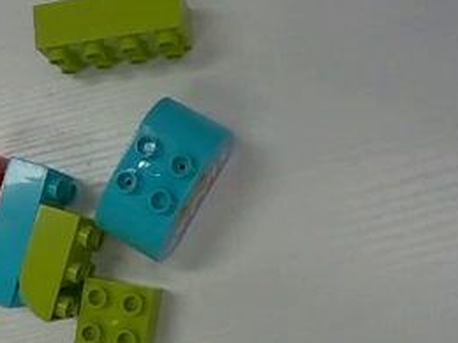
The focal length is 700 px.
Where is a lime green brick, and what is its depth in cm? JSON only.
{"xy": [136, 23], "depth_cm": 28.4}
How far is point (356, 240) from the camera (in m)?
0.293
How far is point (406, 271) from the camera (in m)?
0.288
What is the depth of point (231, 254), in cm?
30.5
